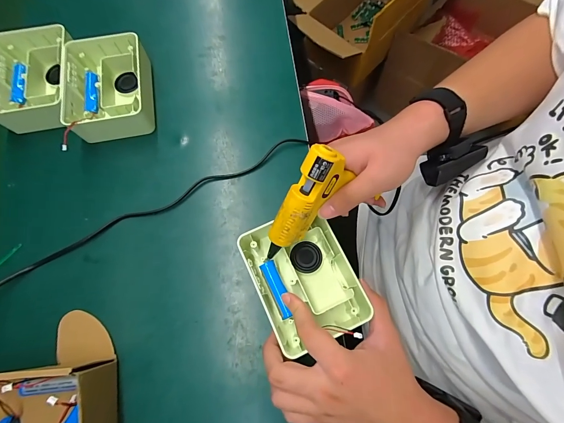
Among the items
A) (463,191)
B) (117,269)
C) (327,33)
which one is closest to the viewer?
(463,191)

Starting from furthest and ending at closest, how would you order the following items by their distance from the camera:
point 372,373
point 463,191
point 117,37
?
point 117,37 > point 463,191 > point 372,373

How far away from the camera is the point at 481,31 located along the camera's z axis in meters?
1.047

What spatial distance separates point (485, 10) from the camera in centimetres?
100.4

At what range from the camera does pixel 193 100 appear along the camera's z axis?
44.4cm

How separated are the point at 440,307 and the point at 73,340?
1.399ft

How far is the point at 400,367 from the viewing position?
28.3cm

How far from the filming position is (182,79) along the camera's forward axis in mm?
453

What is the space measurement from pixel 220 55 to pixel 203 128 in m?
0.134

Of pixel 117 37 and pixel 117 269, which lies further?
pixel 117 37

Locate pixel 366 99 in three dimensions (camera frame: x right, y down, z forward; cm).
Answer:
(34.7, -46.0, 121.0)

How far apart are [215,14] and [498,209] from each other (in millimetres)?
507

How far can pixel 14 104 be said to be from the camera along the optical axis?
0.416 m

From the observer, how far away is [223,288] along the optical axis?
363 mm

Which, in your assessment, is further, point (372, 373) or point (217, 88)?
point (217, 88)

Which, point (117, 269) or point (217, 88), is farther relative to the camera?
point (217, 88)

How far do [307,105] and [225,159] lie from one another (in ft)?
1.019

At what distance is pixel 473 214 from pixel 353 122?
41.3 centimetres

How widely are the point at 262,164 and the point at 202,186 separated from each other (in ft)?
0.291

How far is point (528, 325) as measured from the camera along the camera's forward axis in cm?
27.7

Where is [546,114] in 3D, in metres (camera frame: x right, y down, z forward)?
(0.239, -0.088, 0.266)

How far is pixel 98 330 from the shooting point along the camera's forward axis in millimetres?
350

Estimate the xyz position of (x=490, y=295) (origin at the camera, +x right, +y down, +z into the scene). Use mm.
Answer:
(206, 83, 292)
